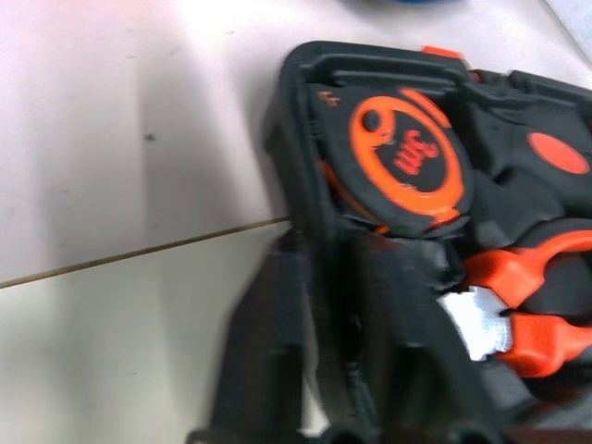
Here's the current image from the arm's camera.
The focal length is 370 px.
- Measure the tape measure at (402, 157) to the spot at pixel (167, 152), straight line.
- 76 mm
- Compared with the tape measure at (402, 157), is the spot at pixel (387, 83) farther from the camera? Answer yes or no.
- yes
- Give me the direct distance from the spot at pixel (119, 321) to the spot at pixel (322, 266).
- 59 mm
- Range to the spot at pixel (322, 266)?
- 93 mm
- How far is the spot at pixel (444, 200) from me, looking through this camera?
- 114 mm
- Which sits further from the lens, the spot at pixel (258, 277) or the spot at pixel (167, 152)?
- the spot at pixel (167, 152)
- So how far away from us is the spot at pixel (119, 321) in this picture?
- 101 mm
- Distance from the spot at pixel (575, 322) to the spot at pixel (258, 277)?
- 112 mm
